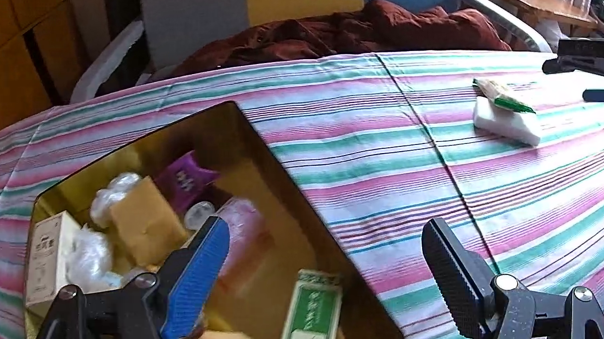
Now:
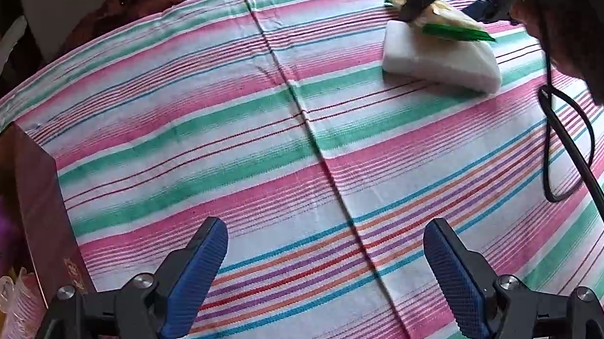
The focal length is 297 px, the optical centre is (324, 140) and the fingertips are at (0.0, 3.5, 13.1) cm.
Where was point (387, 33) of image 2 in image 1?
[477, 104]
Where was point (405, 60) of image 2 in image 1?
[487, 120]
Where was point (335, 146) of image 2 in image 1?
[450, 160]
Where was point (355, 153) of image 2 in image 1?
[460, 165]
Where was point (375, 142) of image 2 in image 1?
[471, 161]
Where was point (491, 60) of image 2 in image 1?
[536, 126]
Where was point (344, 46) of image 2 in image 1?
[452, 109]
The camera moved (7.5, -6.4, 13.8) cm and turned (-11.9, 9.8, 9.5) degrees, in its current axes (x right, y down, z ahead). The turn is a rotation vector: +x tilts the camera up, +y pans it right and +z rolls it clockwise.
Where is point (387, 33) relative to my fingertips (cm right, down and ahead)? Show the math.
In image 1: (477, 104)
Lens distortion: too large to triangulate
Estimated depth ≈ 22.2 cm
Right of the camera ≈ 5.0 cm
Down from the camera ≈ -8.5 cm
From the fingertips = (right, down, depth) − fingertips = (5.0, -8.5, 22.2) − (0.0, 3.5, 13.1) = (5.0, -12.0, 9.1) cm
Between the fingers? no
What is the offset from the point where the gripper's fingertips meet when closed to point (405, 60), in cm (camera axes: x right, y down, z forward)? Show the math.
In image 1: (487, 120)
Lens distortion: too large to triangulate
Estimated depth ≈ 20.5 cm
Right of the camera ≈ 5.9 cm
Down from the camera ≈ -5.8 cm
From the fingertips = (right, down, depth) − fingertips = (5.9, -5.8, 20.5) − (0.0, 3.5, 13.1) = (5.9, -9.3, 7.4) cm
Between the fingers? no
